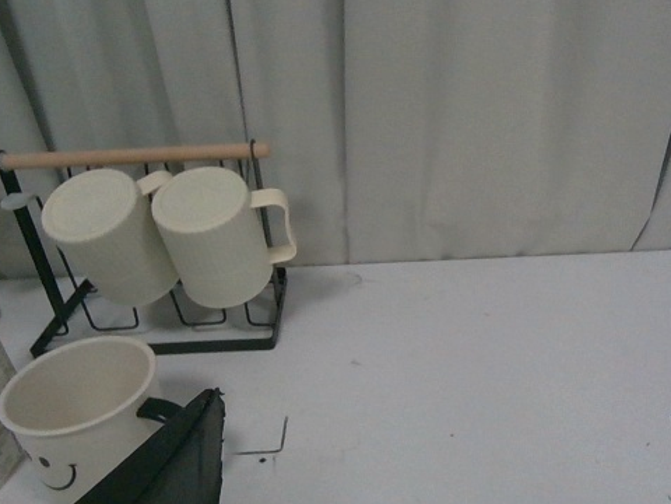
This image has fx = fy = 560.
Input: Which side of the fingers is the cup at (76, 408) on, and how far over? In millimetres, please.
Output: Left: 226 mm
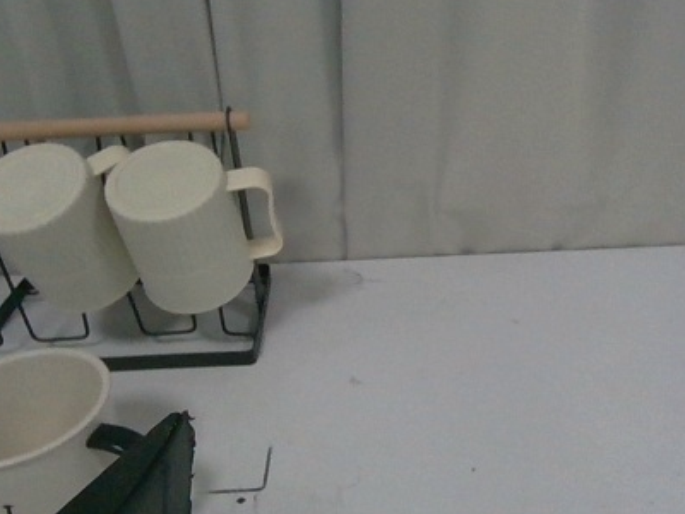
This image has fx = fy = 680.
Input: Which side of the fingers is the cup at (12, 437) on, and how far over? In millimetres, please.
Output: Left: 226 mm
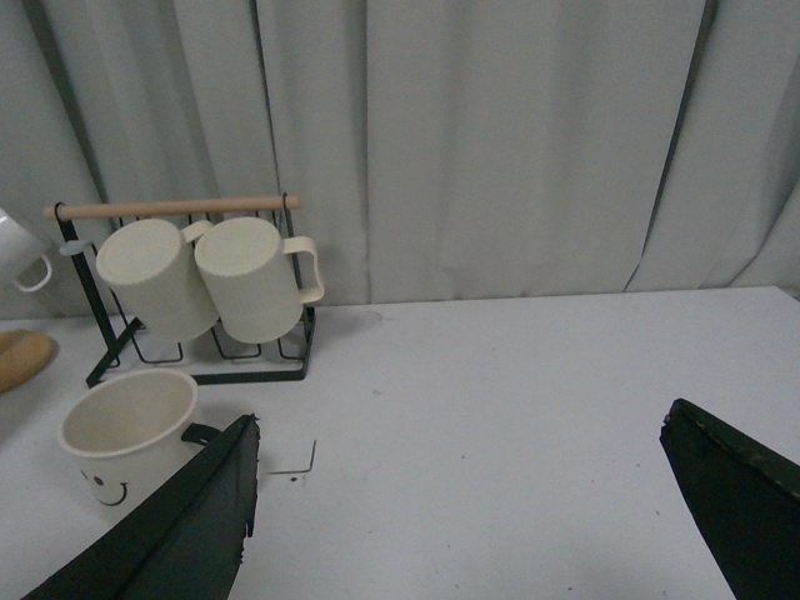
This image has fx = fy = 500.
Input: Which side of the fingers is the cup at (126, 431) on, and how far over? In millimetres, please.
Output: Left: 227 mm
